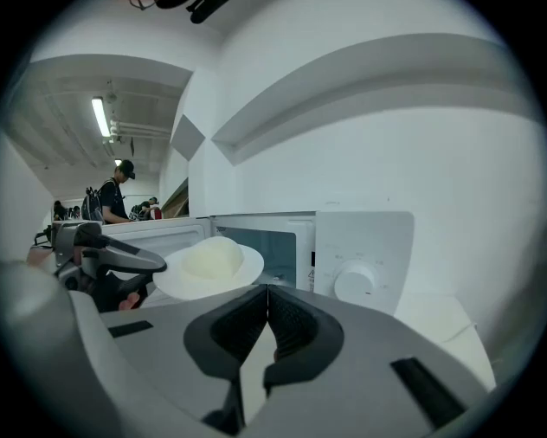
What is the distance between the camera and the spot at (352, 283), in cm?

Somewhere near 11.3 cm.

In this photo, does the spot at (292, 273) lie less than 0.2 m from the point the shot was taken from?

no

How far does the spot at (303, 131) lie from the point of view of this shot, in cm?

Approximately 45.9 cm.

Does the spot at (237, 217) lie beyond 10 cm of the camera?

yes

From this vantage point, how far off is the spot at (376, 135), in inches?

Somewhere near 11.8 in.

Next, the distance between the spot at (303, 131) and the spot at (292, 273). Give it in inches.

It comes to 20.9 in.

